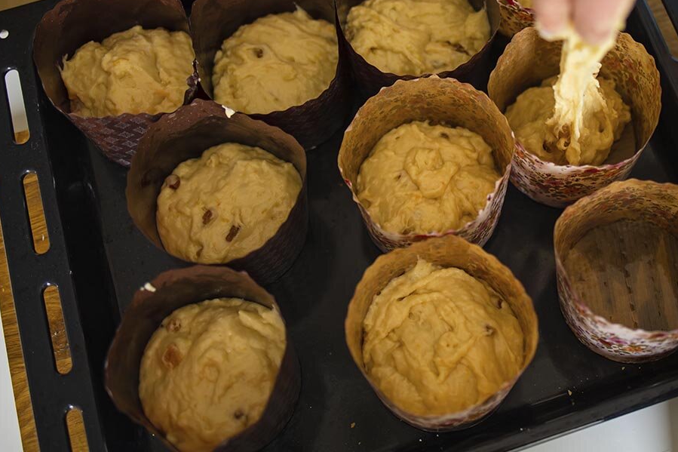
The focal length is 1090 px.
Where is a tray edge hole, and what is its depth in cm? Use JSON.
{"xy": [57, 330], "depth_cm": 56.2}
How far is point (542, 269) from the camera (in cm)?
57.3
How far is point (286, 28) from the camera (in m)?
0.599
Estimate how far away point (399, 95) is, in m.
0.556
